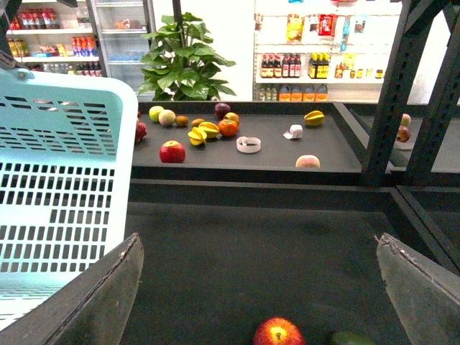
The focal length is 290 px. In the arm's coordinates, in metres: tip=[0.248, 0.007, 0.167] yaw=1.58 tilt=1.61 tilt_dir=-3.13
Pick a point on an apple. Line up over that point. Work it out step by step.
Apple: at (279, 333)
Going straight down, the gripper lands: below the picture
Error right in the picture ≈ 0.058 m
Error up in the picture ≈ 0.195 m
Picture right, in the arm's axes = (cos(yaw), sin(yaw)) = (cos(1.58), sin(1.58)) = (-0.009, 1.000)
Picture up, in the arm's axes = (-sin(yaw), cos(yaw)) = (-1.000, -0.009)
Move = error right · picture right + error up · picture up = 0.058 · (-0.009, 1.000) + 0.195 · (-1.000, -0.009) = (-0.196, 0.056) m
New position = tip + move = (0.248, 0.007) + (-0.196, 0.056) = (0.052, 0.063) m
Length of the move = √((-0.196)² + 0.056²) = 0.204 m
Lined up to begin with (within 0.02 m)? 0.204 ≥ 0.02, so no
